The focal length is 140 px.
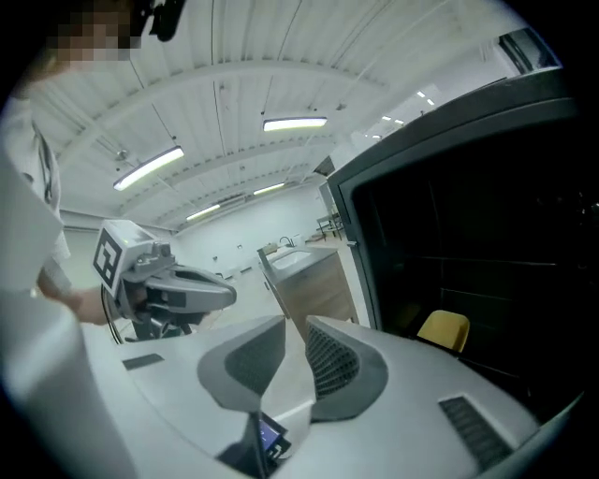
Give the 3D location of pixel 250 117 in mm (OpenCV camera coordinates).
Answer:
(-762, -2065, 1779)

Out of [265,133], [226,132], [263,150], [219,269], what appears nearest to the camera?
[226,132]

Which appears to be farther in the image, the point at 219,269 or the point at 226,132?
the point at 219,269

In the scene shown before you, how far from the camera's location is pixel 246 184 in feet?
13.399

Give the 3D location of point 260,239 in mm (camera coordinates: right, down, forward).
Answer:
(-1213, -189, 4586)

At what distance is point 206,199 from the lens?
373.4 cm

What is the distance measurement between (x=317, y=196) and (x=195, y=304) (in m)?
5.140

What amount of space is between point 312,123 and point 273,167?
2114 millimetres

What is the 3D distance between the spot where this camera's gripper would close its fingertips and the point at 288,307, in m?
0.784

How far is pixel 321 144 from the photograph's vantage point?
10.573 ft

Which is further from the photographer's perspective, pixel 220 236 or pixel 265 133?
pixel 220 236

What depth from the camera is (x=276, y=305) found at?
204.1cm

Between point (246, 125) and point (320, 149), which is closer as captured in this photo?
point (246, 125)

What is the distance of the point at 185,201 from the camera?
3362mm

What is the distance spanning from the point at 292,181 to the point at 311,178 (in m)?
0.713

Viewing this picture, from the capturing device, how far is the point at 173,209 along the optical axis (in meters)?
3.316

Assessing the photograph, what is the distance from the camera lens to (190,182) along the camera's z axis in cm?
271.0

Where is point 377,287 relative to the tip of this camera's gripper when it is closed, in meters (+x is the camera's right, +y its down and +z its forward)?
(0.137, 0.017, 0.102)

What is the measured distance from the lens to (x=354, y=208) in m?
0.182

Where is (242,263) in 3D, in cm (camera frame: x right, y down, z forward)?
(-179.2, 61.0, 447.2)

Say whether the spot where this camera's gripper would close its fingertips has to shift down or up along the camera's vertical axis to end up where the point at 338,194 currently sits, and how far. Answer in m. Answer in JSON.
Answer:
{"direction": "up", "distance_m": 0.126}

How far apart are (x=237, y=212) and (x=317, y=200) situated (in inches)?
109.88

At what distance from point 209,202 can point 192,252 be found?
1781 mm

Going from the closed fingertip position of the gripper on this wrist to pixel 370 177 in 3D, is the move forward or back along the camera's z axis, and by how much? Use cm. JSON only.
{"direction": "forward", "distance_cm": 2.9}

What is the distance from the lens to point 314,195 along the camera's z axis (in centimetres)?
487.0

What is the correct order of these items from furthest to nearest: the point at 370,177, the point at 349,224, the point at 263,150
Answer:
the point at 263,150
the point at 349,224
the point at 370,177

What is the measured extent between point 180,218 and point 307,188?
4389 mm
